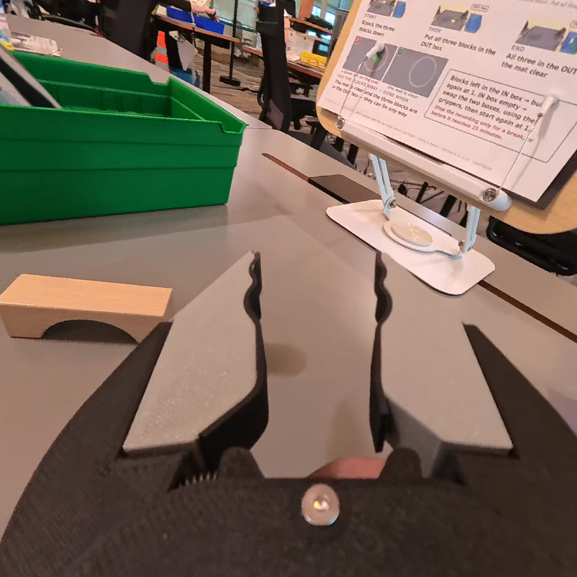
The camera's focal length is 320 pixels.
From this vantage point, how far off is pixel <543, 155>, in cm? Format: JSON
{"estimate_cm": 25.0}
pixel <283, 429> further than 11 centimeters from cam
Format: JSON
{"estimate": true}
From the camera, how far is pixel <364, 411>, in cm? Format: JSON
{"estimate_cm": 22.1}
Say how far pixel <543, 155> is from pixel <364, 411>. Measure in cm. Format: JSON
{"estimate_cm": 25.9}
please estimate depth for pixel <517, 127>
Measure in cm. Format: JSON
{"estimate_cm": 26.2}
Which is at less depth: pixel <486, 303> or pixel <12, 35>? Format: JSON
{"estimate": "pixel <486, 303>"}
How far is pixel <317, 464> located from pixel <517, 127>, in cm? Format: JSON
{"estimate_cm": 31.7}
